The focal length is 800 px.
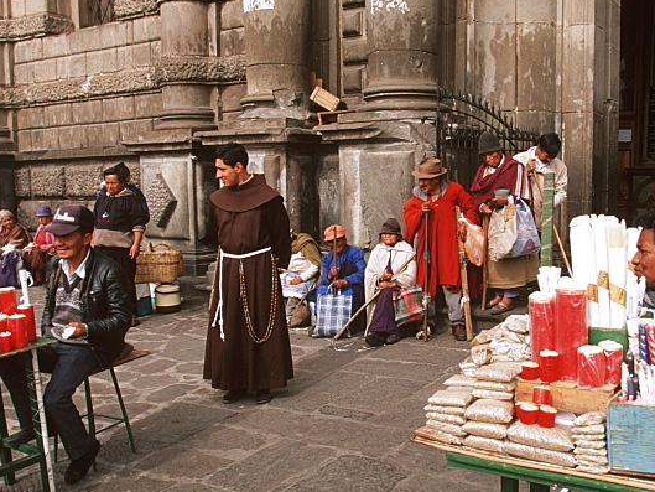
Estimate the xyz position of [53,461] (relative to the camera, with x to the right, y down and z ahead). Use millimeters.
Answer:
(-1478, 1176, 4445)

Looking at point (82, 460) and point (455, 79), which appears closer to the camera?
point (82, 460)

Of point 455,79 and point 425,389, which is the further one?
point 455,79

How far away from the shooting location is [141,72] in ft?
38.5

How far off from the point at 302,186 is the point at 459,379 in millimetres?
6915

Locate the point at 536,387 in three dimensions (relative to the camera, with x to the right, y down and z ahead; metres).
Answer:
(0.63, 0.43, 2.36)

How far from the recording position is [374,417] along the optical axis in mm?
5320

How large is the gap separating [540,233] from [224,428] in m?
4.05

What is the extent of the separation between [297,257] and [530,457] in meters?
6.52

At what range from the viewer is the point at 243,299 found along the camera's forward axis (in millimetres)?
5924

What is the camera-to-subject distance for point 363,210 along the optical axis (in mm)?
8530

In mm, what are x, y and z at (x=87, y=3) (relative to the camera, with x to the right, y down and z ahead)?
(-3764, -3818, 13406)

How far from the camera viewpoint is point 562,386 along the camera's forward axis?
2327mm

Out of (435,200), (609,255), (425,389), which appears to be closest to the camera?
(609,255)

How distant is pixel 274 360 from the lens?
5865 millimetres

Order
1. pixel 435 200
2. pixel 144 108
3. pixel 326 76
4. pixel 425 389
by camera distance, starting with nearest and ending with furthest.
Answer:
pixel 425 389 → pixel 435 200 → pixel 326 76 → pixel 144 108

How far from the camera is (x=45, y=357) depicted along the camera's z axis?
469cm

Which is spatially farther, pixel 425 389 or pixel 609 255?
pixel 425 389

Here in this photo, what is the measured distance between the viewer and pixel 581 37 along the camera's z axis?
8693 millimetres

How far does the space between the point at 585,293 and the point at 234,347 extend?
3.77 m

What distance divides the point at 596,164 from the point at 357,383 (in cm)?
451

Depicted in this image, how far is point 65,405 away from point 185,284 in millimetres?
5876

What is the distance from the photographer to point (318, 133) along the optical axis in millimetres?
9105
